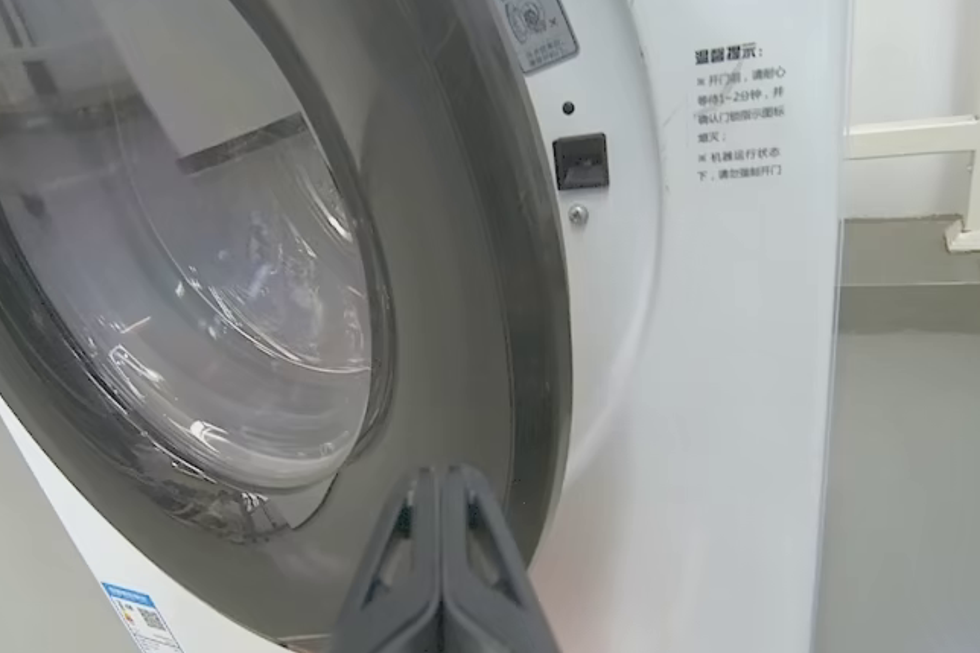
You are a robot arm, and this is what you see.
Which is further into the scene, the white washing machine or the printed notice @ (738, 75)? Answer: That would be the white washing machine.
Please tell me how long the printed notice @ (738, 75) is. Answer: My estimate is 4.5 cm.
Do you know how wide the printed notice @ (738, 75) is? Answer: I'd say 2.9 cm.
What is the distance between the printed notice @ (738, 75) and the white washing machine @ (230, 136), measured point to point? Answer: Close to 26.0 cm.
